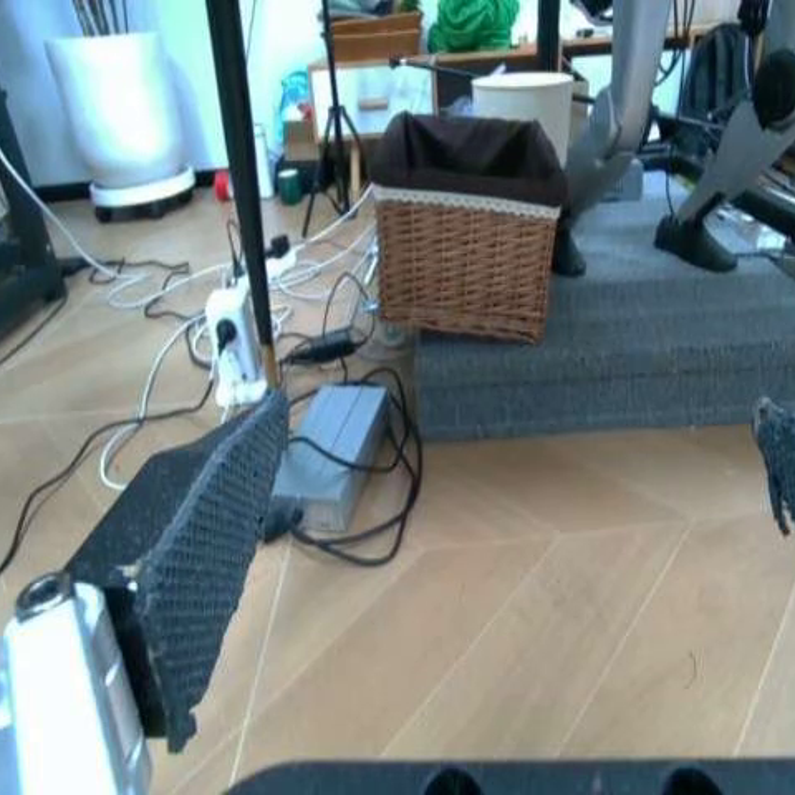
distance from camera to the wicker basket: 88 cm
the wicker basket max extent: 28 cm
